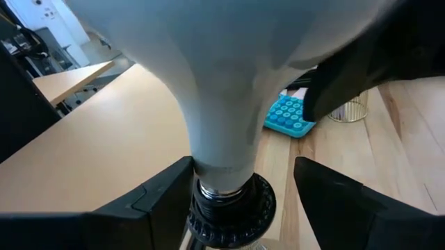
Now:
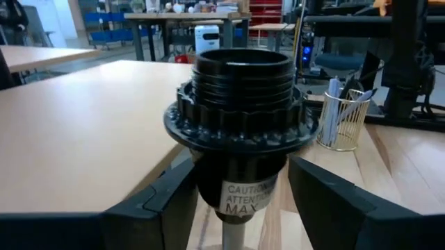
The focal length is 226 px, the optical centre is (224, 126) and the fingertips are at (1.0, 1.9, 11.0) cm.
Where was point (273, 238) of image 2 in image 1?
[292, 221]
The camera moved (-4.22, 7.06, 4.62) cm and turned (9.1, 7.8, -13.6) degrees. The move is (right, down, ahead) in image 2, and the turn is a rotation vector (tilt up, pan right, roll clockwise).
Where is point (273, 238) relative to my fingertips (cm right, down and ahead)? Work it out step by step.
Same point in image 1: (292, 221)
Lens distortion: small
With the camera's turn undone = (292, 221) rotated by (-9.1, -7.8, 13.6) degrees = (234, 274)
Shift in x = 234 - 273 = -39 px
Pixels from centre = 234 - 224 = 10 px
Depth = (focal length · move right - pixels from centre · move ahead) / shift = (226 · (-4.22) - 10 · 4.62) / (-39) = (-953.72 - 46.2) / (-39) = -999.92 / (-39) = 25.6 cm
Right of the camera = (x - centre x) · depth / focal length = (273 - 224) · 25.6 / 226 = 5.6 cm
Down from the camera = (y - centre y) · depth / focal length = (238 - 126) · 25.6 / 226 = 12.7 cm
From the fingertips = (right, down, depth) - fingertips = (5.6, 12.7, 25.6) - (1.0, 1.9, 11.0) = (4.6, 10.8, 14.6) cm
Is that point where the fingertips would close? no
